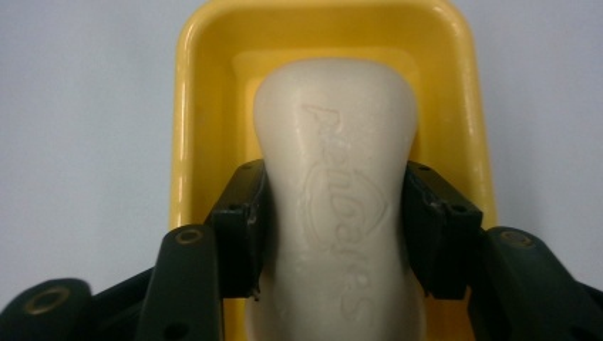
Question: camera distance: the soap bar at x=340, y=192 less than the spot at x=282, y=17? Yes or no?
Answer: Yes.

Question: camera distance: the spot at x=411, y=189 less than the spot at x=515, y=34? Yes or no?
Answer: Yes.

Question: i need the depth for the spot at x=93, y=88
In centimeters, please. Just the number.
Answer: 12.9

Question: Depth estimate for the spot at x=101, y=122, please. In centimeters, please. Just the number.
Answer: 12.7

Question: How much distance separates the camera from the spot at x=578, y=101, in centimeters? Just the number.
Answer: 12.8

